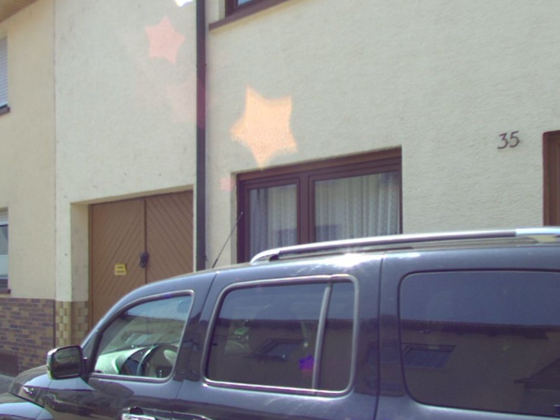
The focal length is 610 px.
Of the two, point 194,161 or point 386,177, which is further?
point 194,161

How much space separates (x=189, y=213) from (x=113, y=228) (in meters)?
1.52

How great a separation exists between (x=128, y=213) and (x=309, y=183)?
2.96 meters

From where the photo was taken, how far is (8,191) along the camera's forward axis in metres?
9.33

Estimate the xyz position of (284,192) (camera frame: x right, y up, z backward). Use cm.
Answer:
(4, 17, -645)

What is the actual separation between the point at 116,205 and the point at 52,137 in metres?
1.52

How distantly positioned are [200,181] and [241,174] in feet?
1.44

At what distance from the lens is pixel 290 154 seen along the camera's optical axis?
19.2ft

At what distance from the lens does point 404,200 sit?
16.9ft

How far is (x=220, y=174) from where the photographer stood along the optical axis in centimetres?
640

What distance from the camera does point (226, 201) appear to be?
20.7ft

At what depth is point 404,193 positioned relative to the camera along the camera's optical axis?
5.18 m

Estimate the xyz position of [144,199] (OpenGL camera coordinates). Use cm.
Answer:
(-171, 13, -759)

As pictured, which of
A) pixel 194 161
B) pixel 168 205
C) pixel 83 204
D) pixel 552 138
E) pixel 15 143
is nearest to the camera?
pixel 552 138

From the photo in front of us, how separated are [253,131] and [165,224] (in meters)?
1.90

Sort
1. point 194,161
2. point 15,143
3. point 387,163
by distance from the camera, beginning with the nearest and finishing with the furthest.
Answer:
point 387,163
point 194,161
point 15,143

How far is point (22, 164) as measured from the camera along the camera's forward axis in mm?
9087

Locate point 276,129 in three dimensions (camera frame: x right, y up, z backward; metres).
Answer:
(-0.03, 0.74, -5.92)

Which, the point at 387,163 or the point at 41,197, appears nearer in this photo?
the point at 387,163

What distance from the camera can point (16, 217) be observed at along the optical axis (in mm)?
9137

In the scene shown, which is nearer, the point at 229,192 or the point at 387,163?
the point at 387,163

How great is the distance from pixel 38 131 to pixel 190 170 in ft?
11.2

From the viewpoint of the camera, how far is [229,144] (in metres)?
6.34
